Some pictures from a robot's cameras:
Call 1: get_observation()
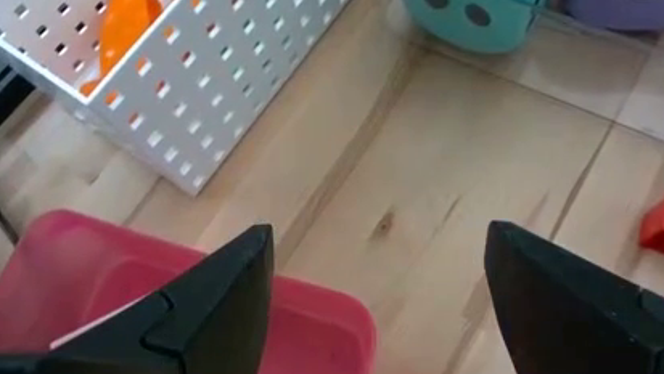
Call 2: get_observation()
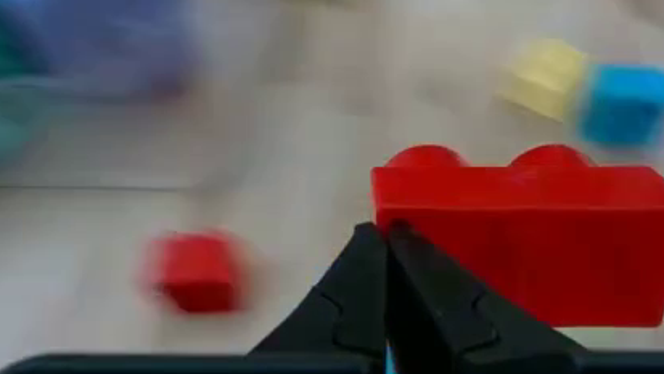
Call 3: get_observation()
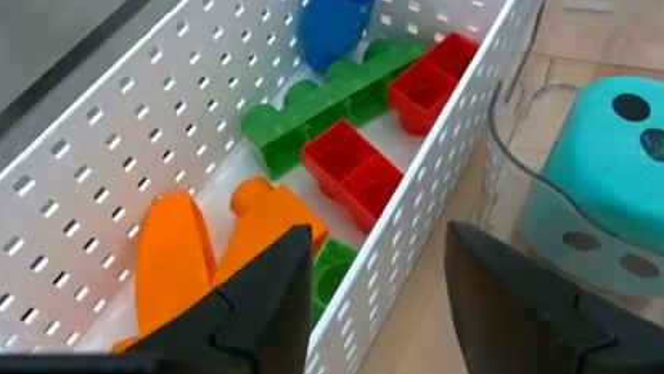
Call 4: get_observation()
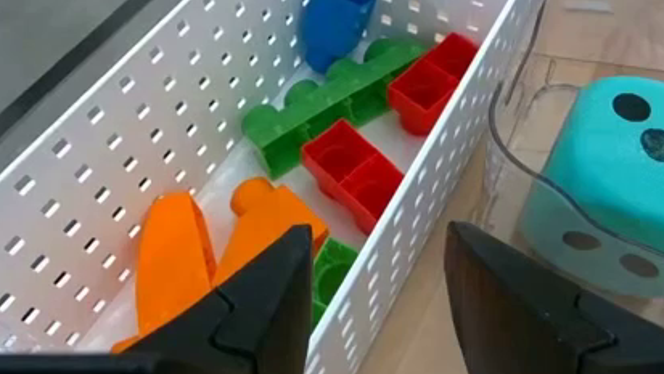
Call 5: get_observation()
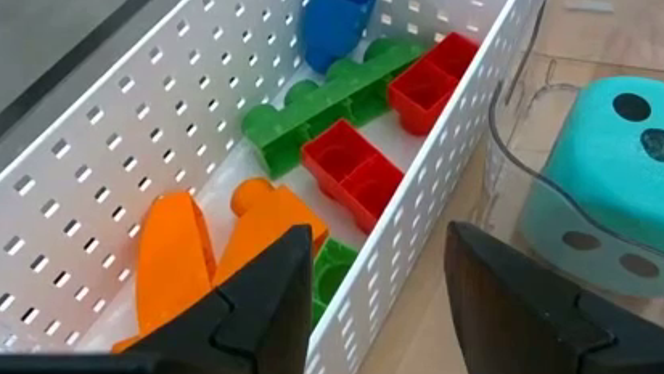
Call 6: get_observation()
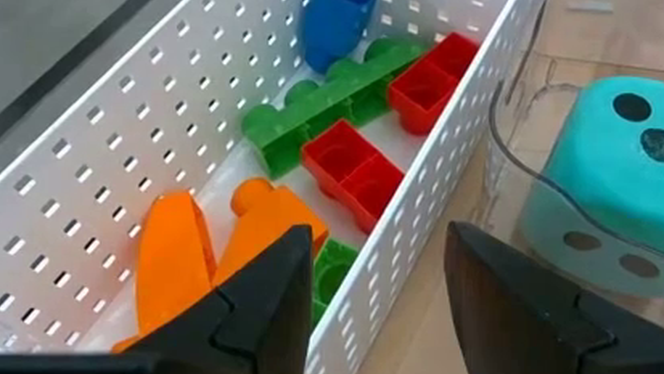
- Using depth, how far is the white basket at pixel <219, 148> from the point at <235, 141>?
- 1.6 centimeters
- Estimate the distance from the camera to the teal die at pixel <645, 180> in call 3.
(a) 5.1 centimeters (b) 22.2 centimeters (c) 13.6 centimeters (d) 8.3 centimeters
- (b)
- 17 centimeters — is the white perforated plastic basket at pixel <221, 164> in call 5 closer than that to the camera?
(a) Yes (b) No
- (b)
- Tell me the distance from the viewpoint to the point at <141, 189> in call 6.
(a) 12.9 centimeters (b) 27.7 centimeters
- (b)
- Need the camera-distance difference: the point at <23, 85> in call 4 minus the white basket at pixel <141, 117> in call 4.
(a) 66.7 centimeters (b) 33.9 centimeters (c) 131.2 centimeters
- (c)
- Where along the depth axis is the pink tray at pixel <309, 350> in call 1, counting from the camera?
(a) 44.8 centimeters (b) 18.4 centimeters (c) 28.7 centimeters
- (c)
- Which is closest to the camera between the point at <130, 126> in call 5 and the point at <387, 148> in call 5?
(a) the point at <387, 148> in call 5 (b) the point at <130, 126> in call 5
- (b)
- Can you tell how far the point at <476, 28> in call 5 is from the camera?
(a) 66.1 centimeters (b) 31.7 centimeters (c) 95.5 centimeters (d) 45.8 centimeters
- (b)
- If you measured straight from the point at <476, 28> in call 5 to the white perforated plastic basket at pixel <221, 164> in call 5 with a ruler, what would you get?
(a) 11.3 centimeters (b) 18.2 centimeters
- (b)
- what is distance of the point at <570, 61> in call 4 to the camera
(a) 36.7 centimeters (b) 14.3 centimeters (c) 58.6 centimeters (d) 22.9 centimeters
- (a)
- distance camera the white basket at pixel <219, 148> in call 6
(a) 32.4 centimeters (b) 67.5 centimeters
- (a)
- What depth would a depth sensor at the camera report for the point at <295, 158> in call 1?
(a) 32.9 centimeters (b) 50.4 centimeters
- (a)
